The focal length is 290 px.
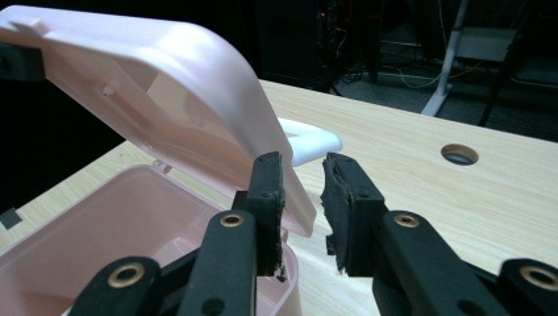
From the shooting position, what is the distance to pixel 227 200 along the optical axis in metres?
0.41

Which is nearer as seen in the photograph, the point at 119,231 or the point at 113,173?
the point at 119,231

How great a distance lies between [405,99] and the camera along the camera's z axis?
1657 mm

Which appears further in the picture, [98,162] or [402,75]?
[402,75]

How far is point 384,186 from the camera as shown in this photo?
39.8 cm

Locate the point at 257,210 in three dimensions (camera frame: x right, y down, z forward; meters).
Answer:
(-0.005, 0.013, 0.073)

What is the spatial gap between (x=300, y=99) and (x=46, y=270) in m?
0.48

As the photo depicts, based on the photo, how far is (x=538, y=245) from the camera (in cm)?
30.8

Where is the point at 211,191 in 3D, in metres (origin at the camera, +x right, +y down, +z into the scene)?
(-0.101, 0.051, 0.432)

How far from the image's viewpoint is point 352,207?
76 mm

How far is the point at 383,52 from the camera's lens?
2.12 meters

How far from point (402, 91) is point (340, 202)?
1.84m

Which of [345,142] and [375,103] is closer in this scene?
[345,142]

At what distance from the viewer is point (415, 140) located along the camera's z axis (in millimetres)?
462

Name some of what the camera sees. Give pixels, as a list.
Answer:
- white handle (309, 142)

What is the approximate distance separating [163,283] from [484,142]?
0.51 m

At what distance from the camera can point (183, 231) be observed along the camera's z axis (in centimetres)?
36.4

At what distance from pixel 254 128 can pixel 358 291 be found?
25.6 centimetres
